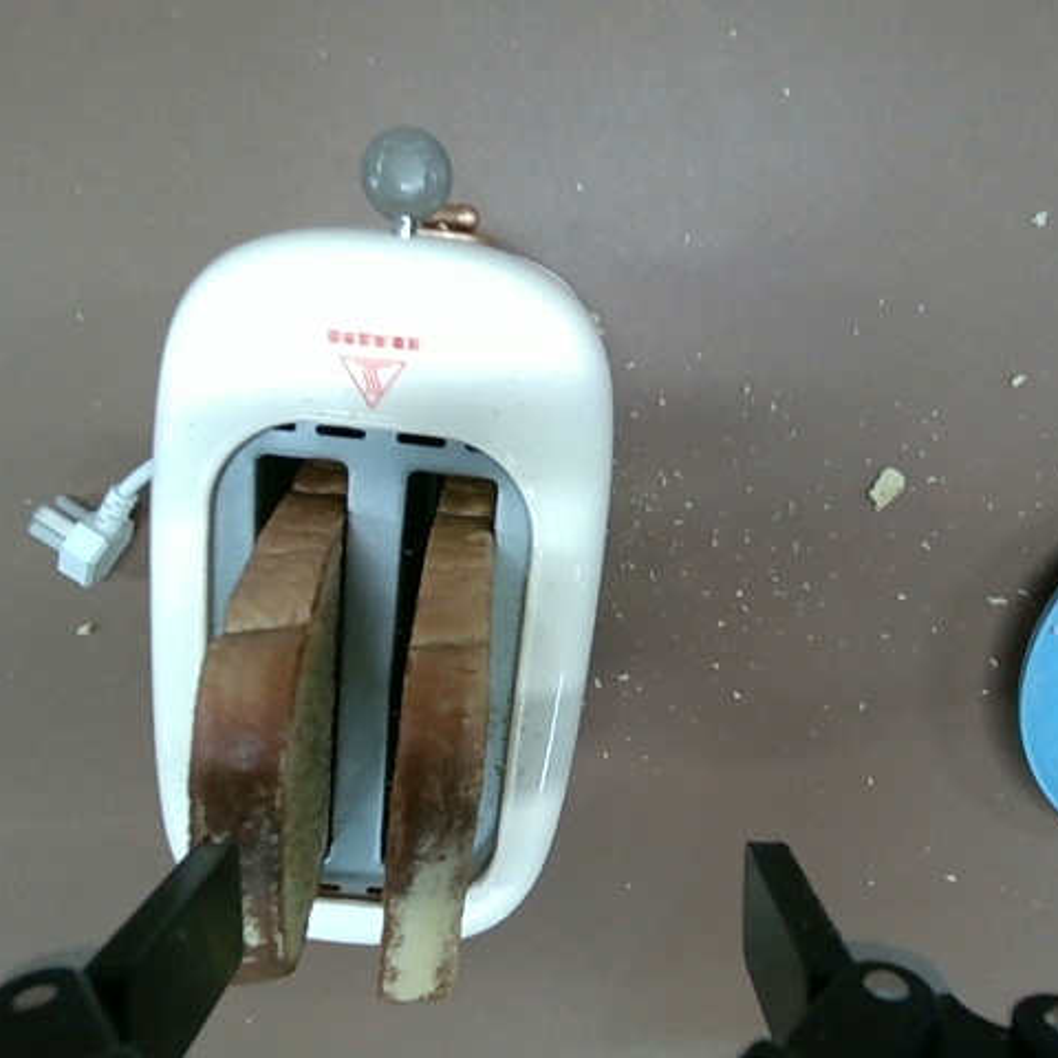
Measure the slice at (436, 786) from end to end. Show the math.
Physical span: about 13.2 cm
Opposite edges: (413, 999), (471, 480)
Span in pixels = sqrt((471 - 413)^2 + (999 - 480)^2) = 522 px
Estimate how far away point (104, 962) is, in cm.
11.5
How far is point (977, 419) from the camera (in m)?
0.390
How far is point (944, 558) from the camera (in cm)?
40.9
